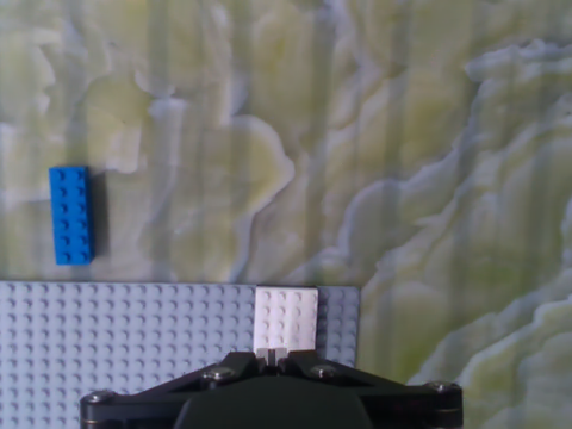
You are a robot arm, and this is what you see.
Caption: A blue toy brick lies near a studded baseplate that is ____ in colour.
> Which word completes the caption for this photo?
Grey
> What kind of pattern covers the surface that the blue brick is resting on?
It has a marble-like pattern of wavy, pale veins over yellowish-green patches.
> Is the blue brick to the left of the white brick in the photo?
Yes
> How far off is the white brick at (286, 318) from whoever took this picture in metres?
~0.279m
